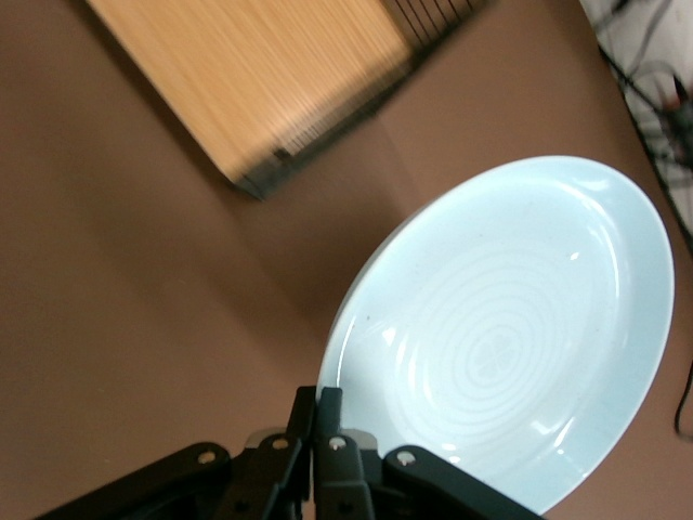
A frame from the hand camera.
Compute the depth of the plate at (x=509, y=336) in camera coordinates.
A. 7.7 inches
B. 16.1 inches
A.
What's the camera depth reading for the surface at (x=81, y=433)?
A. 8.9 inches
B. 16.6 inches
B.
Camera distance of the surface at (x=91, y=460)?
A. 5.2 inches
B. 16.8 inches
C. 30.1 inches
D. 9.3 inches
B.
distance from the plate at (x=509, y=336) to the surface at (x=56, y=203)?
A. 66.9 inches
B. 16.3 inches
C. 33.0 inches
B.
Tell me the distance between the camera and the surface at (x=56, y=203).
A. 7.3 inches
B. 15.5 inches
B.
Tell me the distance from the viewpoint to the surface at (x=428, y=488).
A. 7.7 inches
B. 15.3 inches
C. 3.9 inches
C.
